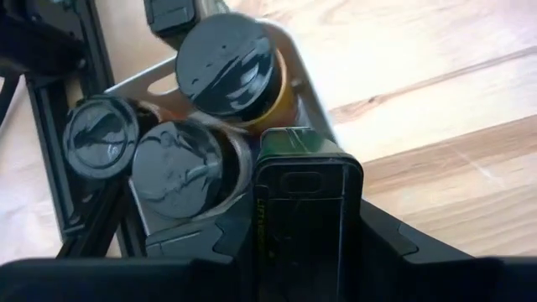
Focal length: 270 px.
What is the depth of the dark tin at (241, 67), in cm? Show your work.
True size ≈ 4.2 cm
Edges: (176, 67), (278, 67)
Size in the image = 278 − 176 = 102 px
Depth = focal length × true size / size in the image = 270 × 4.2 / 102 = 11.1 cm
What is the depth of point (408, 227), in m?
0.069
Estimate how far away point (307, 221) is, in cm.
7.5
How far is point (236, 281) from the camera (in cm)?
6.0
